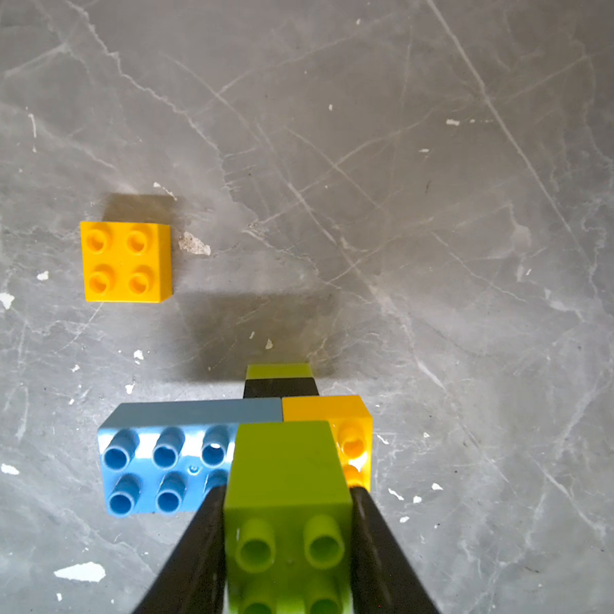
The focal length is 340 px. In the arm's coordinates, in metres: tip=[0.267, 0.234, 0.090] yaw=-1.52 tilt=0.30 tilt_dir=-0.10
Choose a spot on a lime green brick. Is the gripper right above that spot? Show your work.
Lime green brick: at (286, 504)
Where the gripper would land: (286, 503)
Error right in the picture ≈ 0.000 m
Error up in the picture ≈ 0.012 m
Picture right, in the arm's axes = (cos(yaw), sin(yaw)) = (cos(-1.52), sin(-1.52)) = (0.051, -0.999)
Picture up, in the arm's axes = (-sin(yaw), cos(yaw)) = (0.999, 0.051)
Move = error right × picture right + error up × picture up = 0.000 × (0.051, -0.999) + 0.012 × (0.999, 0.051) = (0.012, 0.001) m
Goal = tip + move = (0.267, 0.234) + (0.012, 0.001) = (0.279, 0.235) m
Distance to move = √(0.012² + 0.001²) = 0.012 m
Lined up (within 0.02 m)? 0.012 < 0.02, so yes
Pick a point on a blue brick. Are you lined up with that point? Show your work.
Blue brick: at (163, 444)
Where the gripper would land: (286, 503)
Error right in the picture ≈ -0.041 m
Error up in the picture ≈ 0.002 m
Picture right, in the arm's axes = (cos(yaw), sin(yaw)) = (cos(-1.52), sin(-1.52)) = (0.051, -0.999)
Picture up, in the arm's axes = (-sin(yaw), cos(yaw)) = (0.999, 0.051)
Move = error right × picture right + error up × picture up = -0.041 × (0.051, -0.999) + 0.002 × (0.999, 0.051) = (0.000, 0.041) m
Goal = tip + move = (0.267, 0.234) + (0.000, 0.041) = (0.267, 0.275) m
Distance to move = √(0.000² + 0.041²) = 0.041 m
Lined up (within 0.02 m)? 0.041 ≥ 0.02, so no
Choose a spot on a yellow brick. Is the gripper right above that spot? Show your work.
Yellow brick: at (126, 250)
Where the gripper would land: (286, 503)
Error right in the picture ≈ -0.065 m
Error up in the picture ≈ 0.063 m
Picture right, in the arm's axes = (cos(yaw), sin(yaw)) = (cos(-1.52), sin(-1.52)) = (0.051, -0.999)
Picture up, in the arm's axes = (-sin(yaw), cos(yaw)) = (0.999, 0.051)
Move = error right × picture right + error up × picture up = -0.065 × (0.051, -0.999) + 0.063 × (0.999, 0.051) = (0.060, 0.068) m
Goal = tip + move = (0.267, 0.234) + (0.060, 0.068) = (0.327, 0.302) m
Distance to move = √(0.060² + 0.068²) = 0.091 m
Lined up (within 0.02 m)? 0.091 ≥ 0.02, so no
